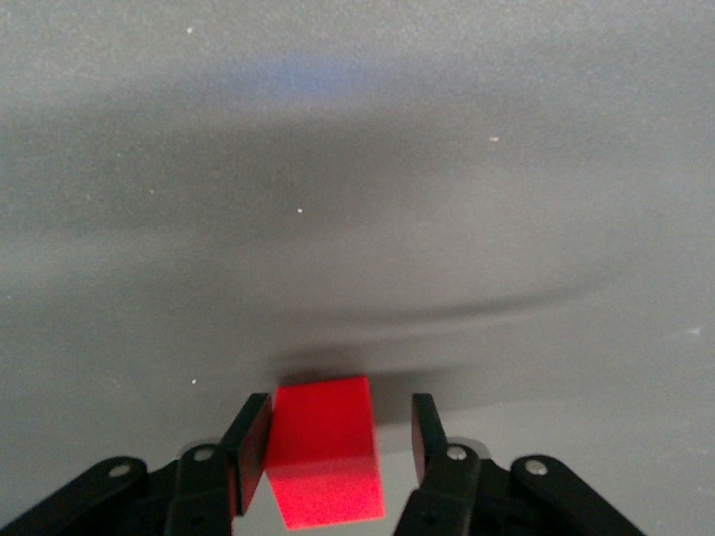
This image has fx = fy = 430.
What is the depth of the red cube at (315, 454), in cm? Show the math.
Physical size ~ 3.4 cm
Edges: (266, 461), (376, 446)
Apparent size = sqrt((376 - 266)**2 + (461 - 446)**2) = 111 px
Distance from the camera = focal length * physical size / apparent size = 430 * 3.4 / 111 = 13.2 cm
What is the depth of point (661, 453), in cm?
19.1
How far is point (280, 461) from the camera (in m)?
0.13
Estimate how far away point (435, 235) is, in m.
0.14
